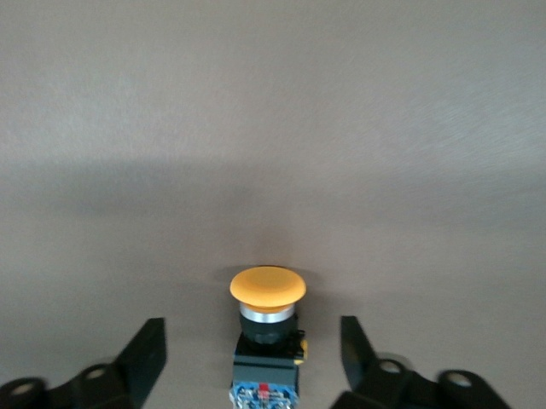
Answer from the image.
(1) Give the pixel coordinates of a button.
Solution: <267, 327>
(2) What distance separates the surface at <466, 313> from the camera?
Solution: ~18.1 centimeters.
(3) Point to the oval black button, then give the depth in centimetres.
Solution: This photo doesn't show any oval black button.
